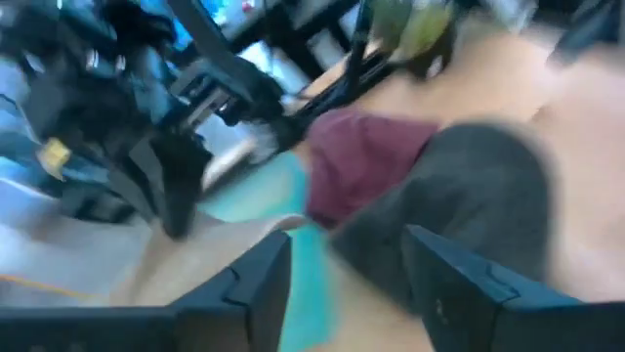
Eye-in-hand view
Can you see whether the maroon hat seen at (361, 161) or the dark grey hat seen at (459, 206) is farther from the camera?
The maroon hat, by depth.
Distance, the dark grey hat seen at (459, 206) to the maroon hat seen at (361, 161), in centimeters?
Looks like 14.7 cm.
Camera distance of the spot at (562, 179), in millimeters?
About 268 mm from the camera.
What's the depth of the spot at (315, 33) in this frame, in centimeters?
Estimated at 83.7 cm.
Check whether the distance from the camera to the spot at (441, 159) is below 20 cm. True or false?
False.
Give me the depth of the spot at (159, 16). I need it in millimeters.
Roughly 315 mm.
